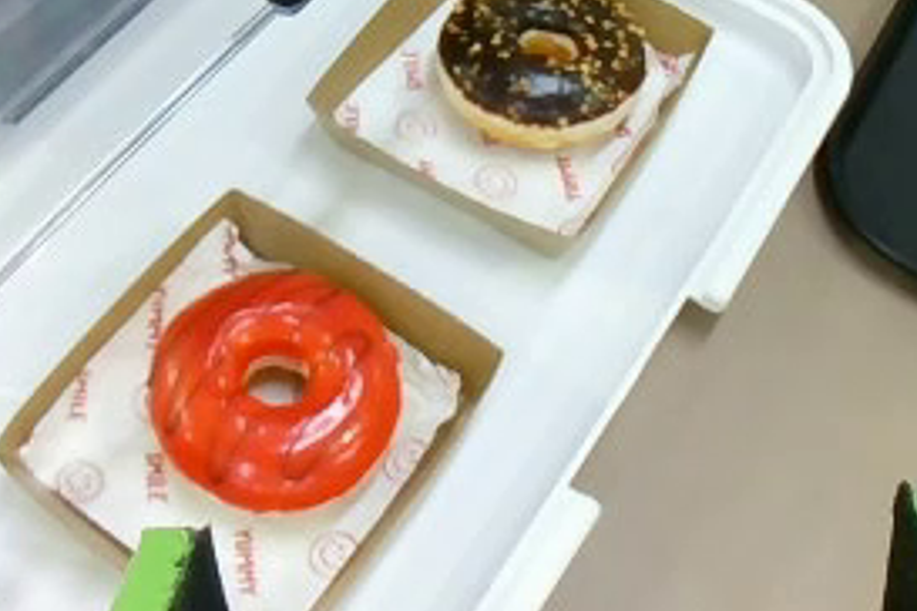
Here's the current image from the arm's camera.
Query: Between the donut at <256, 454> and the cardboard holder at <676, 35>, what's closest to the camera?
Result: The donut.
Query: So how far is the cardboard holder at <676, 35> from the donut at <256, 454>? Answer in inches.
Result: Close to 11.1 in.
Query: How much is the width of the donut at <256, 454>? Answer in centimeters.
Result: 8.9 cm
